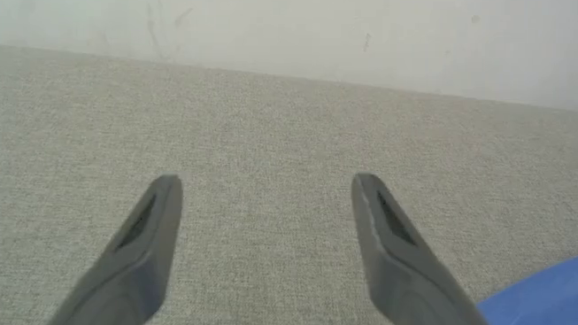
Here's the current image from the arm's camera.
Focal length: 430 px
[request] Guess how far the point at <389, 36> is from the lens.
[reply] The depth is 548 mm.
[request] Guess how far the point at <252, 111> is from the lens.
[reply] The depth is 348 mm.
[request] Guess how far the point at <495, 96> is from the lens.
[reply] The depth is 605 mm.
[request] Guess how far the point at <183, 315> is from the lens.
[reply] The depth is 198 mm.
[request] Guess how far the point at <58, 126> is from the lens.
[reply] The depth is 294 mm.
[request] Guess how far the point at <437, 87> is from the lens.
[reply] The depth is 593 mm.
